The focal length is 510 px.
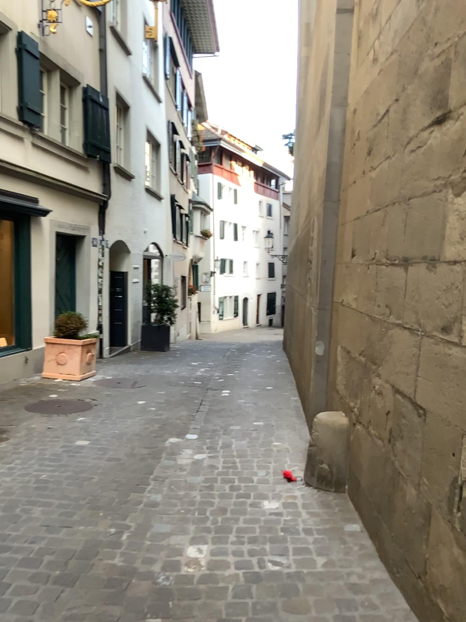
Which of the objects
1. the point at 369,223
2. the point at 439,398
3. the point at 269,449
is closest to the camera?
the point at 439,398

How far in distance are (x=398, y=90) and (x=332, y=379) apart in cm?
223

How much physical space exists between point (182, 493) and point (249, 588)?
108 centimetres

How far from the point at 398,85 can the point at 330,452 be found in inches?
88.1

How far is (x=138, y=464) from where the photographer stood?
3705 millimetres

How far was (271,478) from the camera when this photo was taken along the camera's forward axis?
349 centimetres

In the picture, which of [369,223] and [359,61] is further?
[359,61]

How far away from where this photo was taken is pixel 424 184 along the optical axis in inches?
86.1

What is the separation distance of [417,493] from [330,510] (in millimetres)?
1048

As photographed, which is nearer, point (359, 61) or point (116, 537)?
point (116, 537)

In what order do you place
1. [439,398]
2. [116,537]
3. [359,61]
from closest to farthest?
[439,398] < [116,537] < [359,61]

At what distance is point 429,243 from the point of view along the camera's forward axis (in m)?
2.08

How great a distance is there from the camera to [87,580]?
7.38 ft

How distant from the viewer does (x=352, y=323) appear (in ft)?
11.6

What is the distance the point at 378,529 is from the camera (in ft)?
8.15

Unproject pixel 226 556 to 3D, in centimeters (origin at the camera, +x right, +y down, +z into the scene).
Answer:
(-3, 122, 248)

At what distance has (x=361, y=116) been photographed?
3.56m

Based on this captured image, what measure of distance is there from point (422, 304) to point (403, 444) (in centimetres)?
64

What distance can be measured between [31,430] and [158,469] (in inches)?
54.4

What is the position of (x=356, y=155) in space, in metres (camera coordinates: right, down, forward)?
(0.89, -1.06, 3.66)

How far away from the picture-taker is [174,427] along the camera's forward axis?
4676mm

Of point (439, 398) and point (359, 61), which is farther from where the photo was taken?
point (359, 61)

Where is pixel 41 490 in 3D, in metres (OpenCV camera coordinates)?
(-1.17, 1.15, 3.17)
